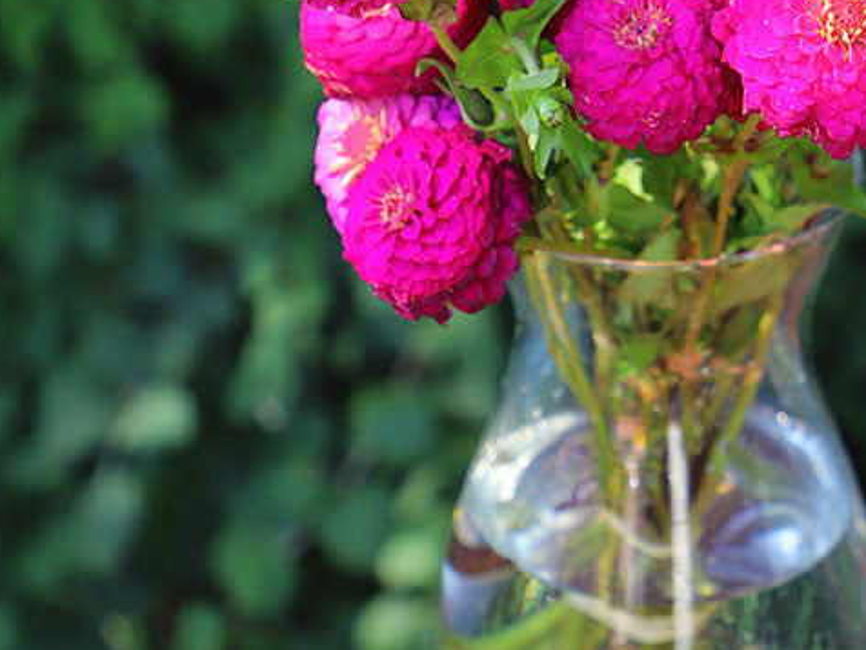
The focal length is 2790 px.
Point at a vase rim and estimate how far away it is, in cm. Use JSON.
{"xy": [701, 263], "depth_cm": 86.1}
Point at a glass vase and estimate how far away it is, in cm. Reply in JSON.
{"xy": [659, 579], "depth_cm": 91.6}
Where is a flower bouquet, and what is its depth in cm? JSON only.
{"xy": [652, 193], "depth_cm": 84.8}
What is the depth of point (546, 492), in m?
0.939
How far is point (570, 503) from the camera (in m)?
0.933
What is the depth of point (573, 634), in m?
0.919
